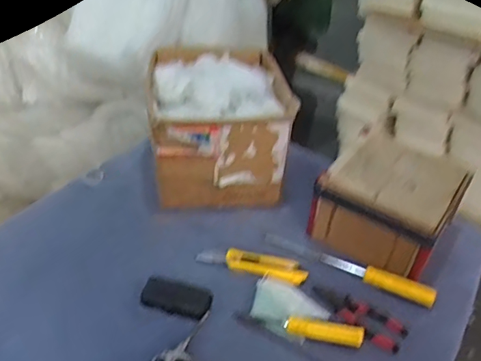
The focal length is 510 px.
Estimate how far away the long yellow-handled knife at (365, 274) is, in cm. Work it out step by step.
Edge pixels: (267, 233), (435, 301)
Physical span across the view ~ 31.2 cm
Apparent span = sqrt((435 - 267)**2 + (301 - 233)**2) = 181 px
Depth = focal length * physical span / apparent span = 510 * 31.2 / 181 = 87.9 cm
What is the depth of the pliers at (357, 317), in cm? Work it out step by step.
Edge pixels: (312, 287), (405, 337)
Physical span across the view ~ 16.9 cm
Apparent span = sqrt((405 - 312)**2 + (337 - 287)**2) = 106 px
Depth = focal length * physical span / apparent span = 510 * 16.9 / 106 = 81.3 cm
